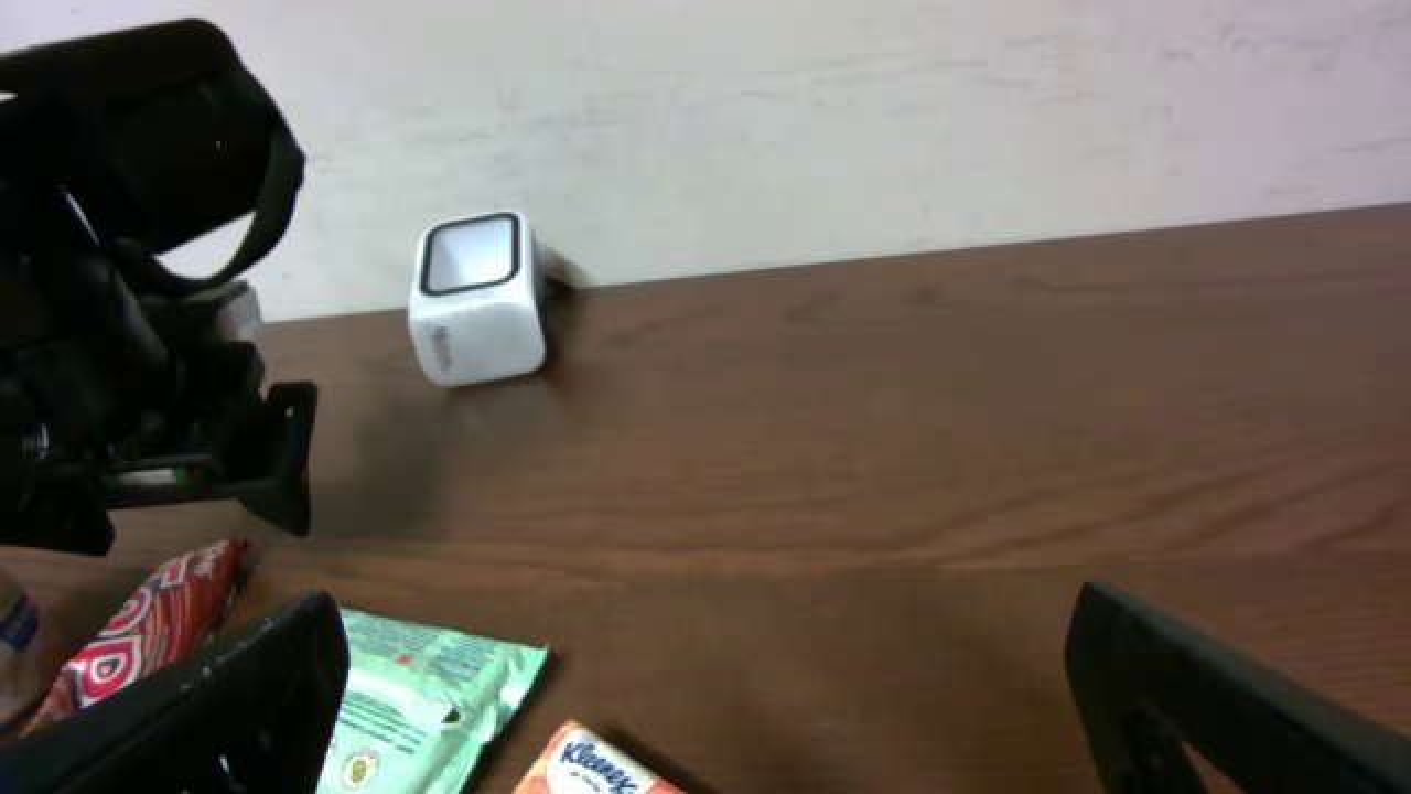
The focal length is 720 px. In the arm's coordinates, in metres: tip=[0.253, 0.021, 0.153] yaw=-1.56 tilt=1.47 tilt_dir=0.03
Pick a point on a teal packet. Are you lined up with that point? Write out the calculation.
Teal packet: pixel (437, 680)
Spot straight below the gripper: below the image
Offset right in the image ≈ -0.122 m
Offset up in the image ≈ 0.109 m
Image right, in the arm's axes = (cos(yaw), sin(yaw)) = (cos(-1.56), sin(-1.56)) = (0.011, -1.000)
Image up, in the arm's axes = (-sin(yaw), cos(yaw)) = (1.000, 0.011)
Move = offset right × image right + offset up × image up = -0.122 × (0.011, -1.000) + 0.109 × (1.000, 0.011) = (0.108, 0.123) m
Target = tip + move = (0.253, 0.021) + (0.108, 0.123) = (0.361, 0.144) m
Distance to move = √(0.108² + 0.123²) = 0.164 m
Lined up (within 0.02 m)? 0.164 ≥ 0.02, so no
